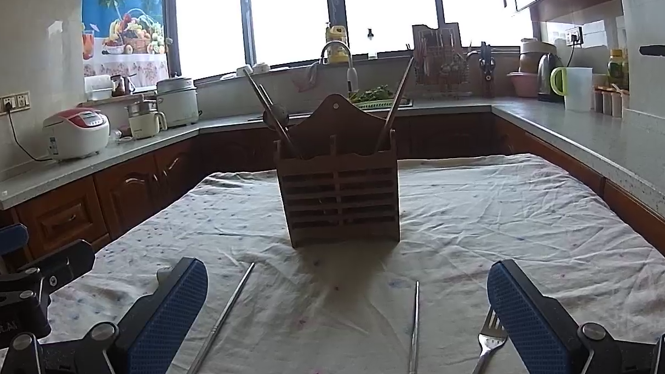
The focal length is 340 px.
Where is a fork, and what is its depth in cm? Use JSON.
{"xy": [491, 336], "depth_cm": 22.6}
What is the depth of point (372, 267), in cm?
36.1
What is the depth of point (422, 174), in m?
0.659
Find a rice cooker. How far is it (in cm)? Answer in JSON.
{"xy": [74, 131], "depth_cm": 104.6}
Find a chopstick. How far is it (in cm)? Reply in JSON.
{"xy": [215, 331], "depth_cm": 26.4}
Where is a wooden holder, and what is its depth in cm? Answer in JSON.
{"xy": [342, 193], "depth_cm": 40.6}
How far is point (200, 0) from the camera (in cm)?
222.6
